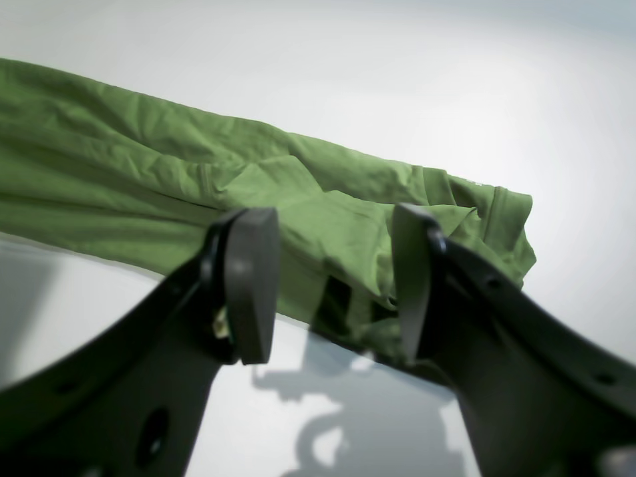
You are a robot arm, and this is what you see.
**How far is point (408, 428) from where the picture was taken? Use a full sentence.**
The depth of point (408, 428) is 26.6 cm.

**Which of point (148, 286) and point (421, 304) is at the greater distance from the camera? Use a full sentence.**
Between point (148, 286) and point (421, 304), the object deeper in the scene is point (148, 286).

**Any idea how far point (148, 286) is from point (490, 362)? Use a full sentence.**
Going straight from point (148, 286) to point (490, 362) covers 29.5 cm.

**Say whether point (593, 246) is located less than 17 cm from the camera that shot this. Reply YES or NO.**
NO

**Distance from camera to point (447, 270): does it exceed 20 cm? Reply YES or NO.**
NO

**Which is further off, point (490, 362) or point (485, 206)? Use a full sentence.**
Given point (490, 362) and point (485, 206), the farther one from the lens is point (485, 206).

